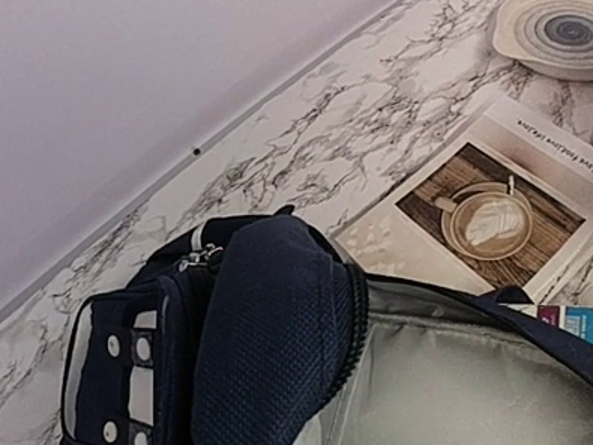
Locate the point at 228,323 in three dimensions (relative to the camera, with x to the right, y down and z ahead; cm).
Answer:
(-1.2, 1.9, 9.3)

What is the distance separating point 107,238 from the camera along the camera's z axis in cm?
57.3

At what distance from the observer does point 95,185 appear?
57.6cm

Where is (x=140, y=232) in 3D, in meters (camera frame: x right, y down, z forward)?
(-0.178, 0.012, 0.560)

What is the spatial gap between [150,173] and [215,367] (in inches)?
22.02

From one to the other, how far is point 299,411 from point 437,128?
473 millimetres

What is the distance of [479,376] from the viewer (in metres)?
0.233

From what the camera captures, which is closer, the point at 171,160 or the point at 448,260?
the point at 448,260

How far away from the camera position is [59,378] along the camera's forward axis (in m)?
0.468

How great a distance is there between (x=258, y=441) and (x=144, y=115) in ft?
1.794

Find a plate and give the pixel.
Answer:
[566, 32]

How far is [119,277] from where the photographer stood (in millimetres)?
529

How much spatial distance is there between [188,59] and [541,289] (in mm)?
449

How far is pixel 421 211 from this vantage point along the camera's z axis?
0.416m

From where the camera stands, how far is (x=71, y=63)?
1.590 feet

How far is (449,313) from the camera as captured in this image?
0.236 meters

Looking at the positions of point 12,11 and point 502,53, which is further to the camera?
point 502,53

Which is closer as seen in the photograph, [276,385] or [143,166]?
[276,385]
